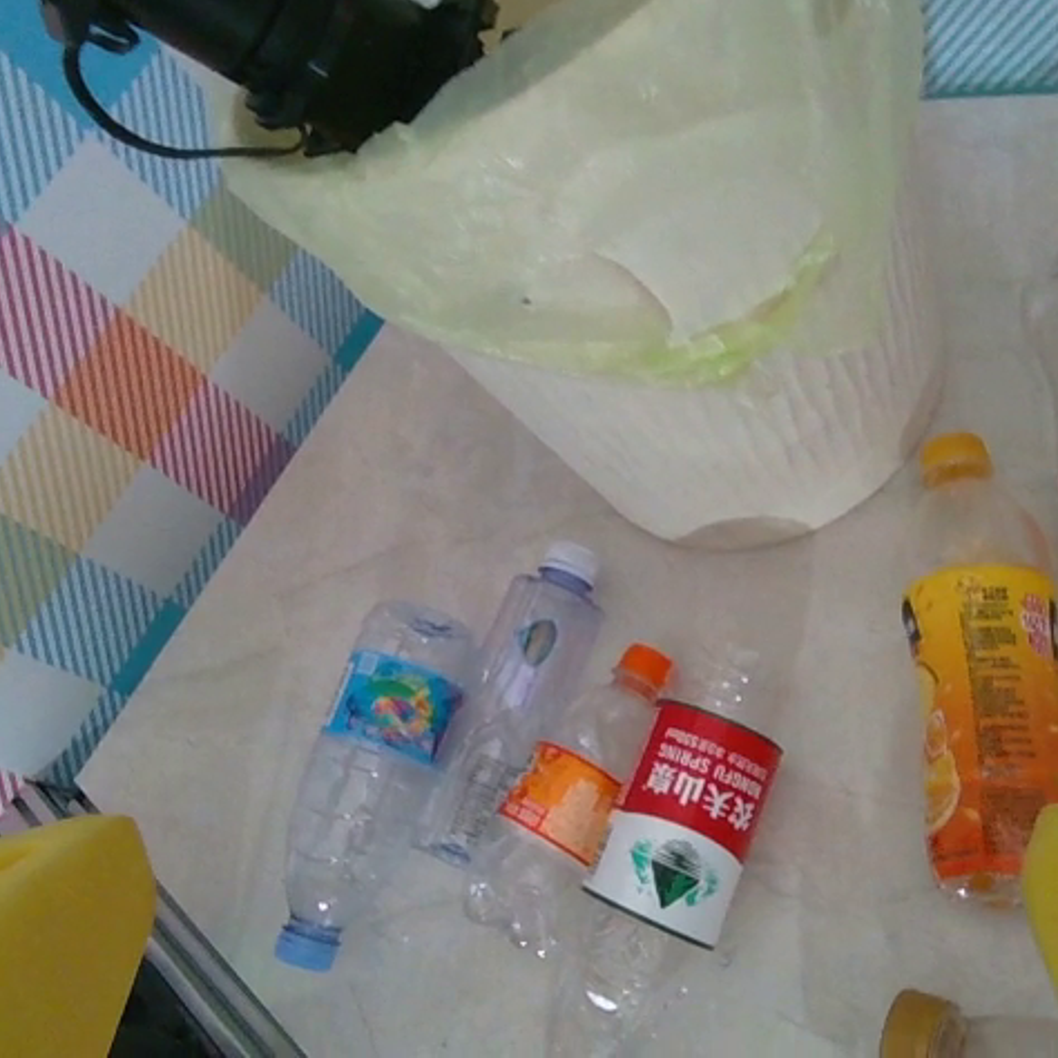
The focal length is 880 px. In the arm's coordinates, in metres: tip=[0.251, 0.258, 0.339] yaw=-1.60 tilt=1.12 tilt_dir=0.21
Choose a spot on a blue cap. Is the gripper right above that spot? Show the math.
Blue cap: pixel (304, 947)
Going straight down, the gripper lands at: (964, 1050)
Gap right in the image: about -0.304 m
Gap up in the image: about 0.055 m
Image right, in the arm's axes = (cos(yaw), sin(yaw)) = (cos(-1.60), sin(-1.60)) = (-0.029, -1.000)
Image up, in the arm's axes = (-sin(yaw), cos(yaw)) = (1.000, -0.029)
Move = gap right * image right + gap up * image up = -0.304 * (-0.029, -1.000) + 0.055 * (1.000, -0.029) = (0.064, 0.302) m
Goal = tip + move = (0.251, 0.258) + (0.064, 0.302) = (0.315, 0.560) m
Distance to move = sqrt(0.064^2 + 0.302^2) = 0.309 m
Lined up (within 0.02 m)? 0.309 >= 0.02, so no
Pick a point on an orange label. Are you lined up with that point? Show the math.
Orange label: pixel (563, 800)
Going straight down, the gripper lands at: (964, 1050)
Gap right in the image: about -0.145 m
Gap up in the image: about 0.104 m
Image right, in the arm's axes = (cos(yaw), sin(yaw)) = (cos(-1.60), sin(-1.60)) = (-0.029, -1.000)
Image up, in the arm's axes = (-sin(yaw), cos(yaw)) = (1.000, -0.029)
Move = gap right * image right + gap up * image up = -0.145 * (-0.029, -1.000) + 0.104 * (1.000, -0.029) = (0.108, 0.142) m
Goal = tip + move = (0.251, 0.258) + (0.108, 0.142) = (0.359, 0.400) m
Distance to move = sqrt(0.108^2 + 0.142^2) = 0.178 m
Lined up (within 0.02 m)? 0.178 >= 0.02, so no
